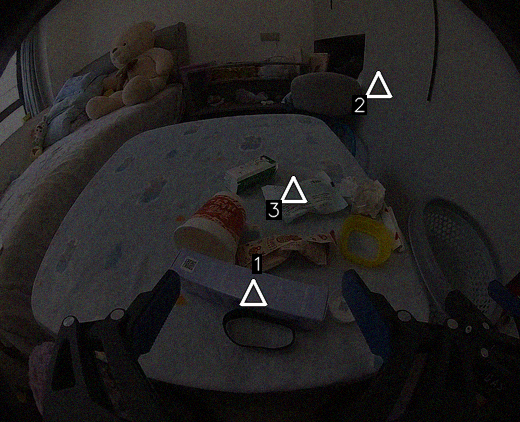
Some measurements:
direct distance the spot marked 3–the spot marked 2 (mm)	802
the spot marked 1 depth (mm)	163
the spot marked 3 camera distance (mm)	270
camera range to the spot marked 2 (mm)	606
